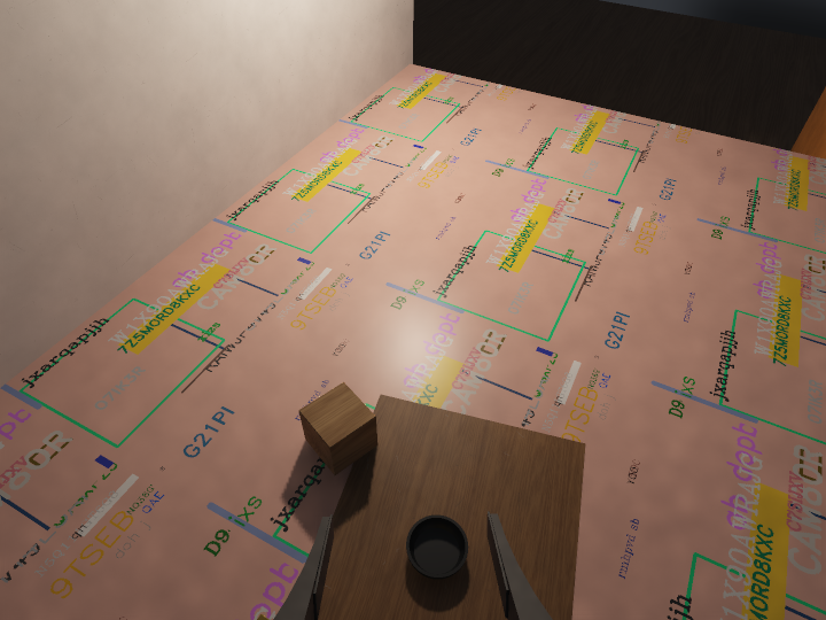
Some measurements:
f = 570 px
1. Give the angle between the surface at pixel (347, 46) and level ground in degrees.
~90 degrees.
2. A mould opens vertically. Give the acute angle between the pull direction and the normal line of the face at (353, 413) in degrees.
~0 degrees.
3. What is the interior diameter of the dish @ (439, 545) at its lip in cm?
~4.8 cm.
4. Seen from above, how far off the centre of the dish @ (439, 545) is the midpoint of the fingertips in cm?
~11.9 cm.
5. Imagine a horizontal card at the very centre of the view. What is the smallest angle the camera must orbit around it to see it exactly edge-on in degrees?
~46 degrees.
